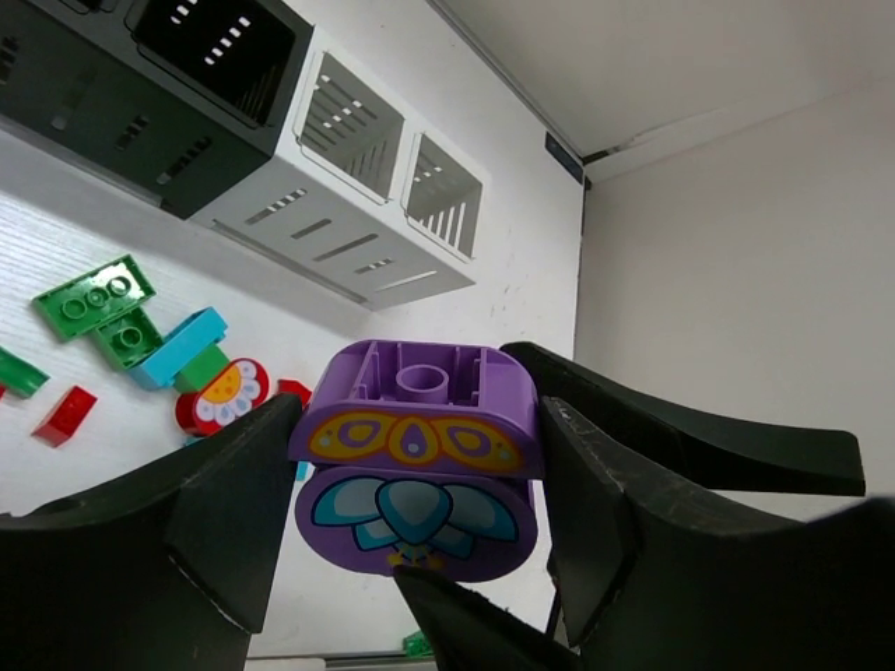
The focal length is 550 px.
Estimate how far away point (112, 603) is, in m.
0.063
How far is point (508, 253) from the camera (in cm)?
71.0
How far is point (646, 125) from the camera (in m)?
0.841
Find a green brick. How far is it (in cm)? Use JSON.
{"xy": [94, 299], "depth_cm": 35.3}
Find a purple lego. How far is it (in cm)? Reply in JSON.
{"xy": [406, 406], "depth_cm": 12.5}
